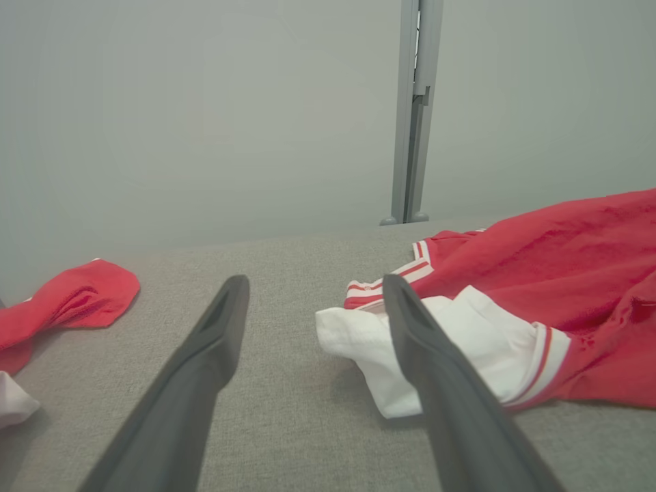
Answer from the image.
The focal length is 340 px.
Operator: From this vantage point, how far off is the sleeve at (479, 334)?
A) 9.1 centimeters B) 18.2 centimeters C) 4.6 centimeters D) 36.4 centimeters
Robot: B)
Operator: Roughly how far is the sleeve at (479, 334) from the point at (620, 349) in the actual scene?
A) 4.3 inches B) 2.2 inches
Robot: A)
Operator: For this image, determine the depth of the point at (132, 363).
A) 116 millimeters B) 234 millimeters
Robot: B)
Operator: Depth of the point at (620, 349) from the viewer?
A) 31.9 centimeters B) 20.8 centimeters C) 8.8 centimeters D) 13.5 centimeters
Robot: B)
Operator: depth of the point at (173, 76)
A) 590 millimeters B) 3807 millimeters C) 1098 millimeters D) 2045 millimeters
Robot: A)
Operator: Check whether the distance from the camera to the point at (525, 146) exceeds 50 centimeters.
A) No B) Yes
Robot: B)
